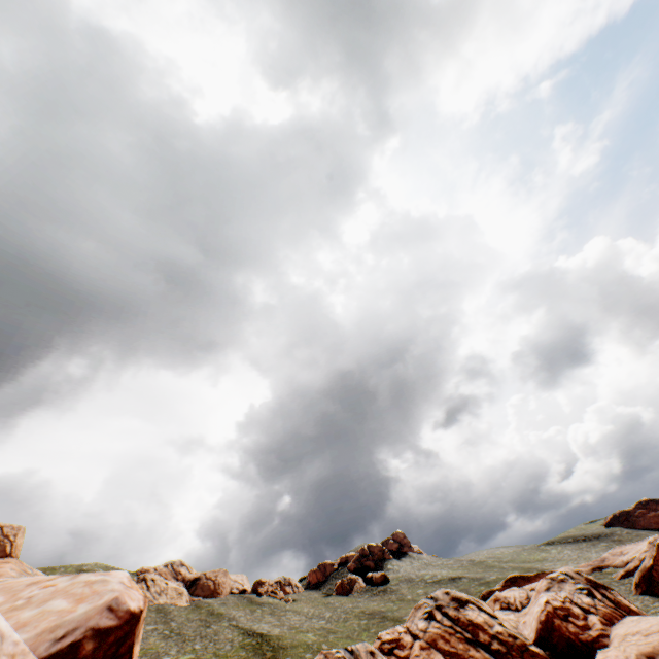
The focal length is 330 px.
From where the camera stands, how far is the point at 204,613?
61.0 meters

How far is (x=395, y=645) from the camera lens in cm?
3391

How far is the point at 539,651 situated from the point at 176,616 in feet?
194

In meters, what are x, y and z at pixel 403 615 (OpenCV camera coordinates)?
(12.07, 46.86, 54.03)

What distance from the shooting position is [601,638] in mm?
31500

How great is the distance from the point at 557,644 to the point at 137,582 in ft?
249

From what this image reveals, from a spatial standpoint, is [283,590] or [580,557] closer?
[580,557]

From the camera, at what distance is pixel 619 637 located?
30.0 m

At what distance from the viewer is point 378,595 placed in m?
67.2

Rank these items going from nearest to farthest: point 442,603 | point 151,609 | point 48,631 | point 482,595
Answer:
point 48,631 < point 442,603 < point 482,595 < point 151,609

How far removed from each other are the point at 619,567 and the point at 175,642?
237 feet

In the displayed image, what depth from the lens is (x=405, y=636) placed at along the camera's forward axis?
113 feet

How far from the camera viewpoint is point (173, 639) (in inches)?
1984

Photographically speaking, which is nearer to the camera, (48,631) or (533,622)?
(48,631)

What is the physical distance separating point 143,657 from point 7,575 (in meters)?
47.3

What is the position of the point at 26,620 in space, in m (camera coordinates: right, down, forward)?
(-8.40, 8.06, 9.12)

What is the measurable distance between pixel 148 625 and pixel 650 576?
7568 centimetres

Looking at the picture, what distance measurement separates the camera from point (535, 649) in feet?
104

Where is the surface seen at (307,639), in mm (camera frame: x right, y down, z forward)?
(-3194, 44783, 47531)

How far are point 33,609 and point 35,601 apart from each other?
0.51 metres

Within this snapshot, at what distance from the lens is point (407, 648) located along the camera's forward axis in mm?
33375

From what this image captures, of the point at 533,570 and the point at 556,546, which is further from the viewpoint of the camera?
the point at 556,546

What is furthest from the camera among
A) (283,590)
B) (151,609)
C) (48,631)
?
(283,590)
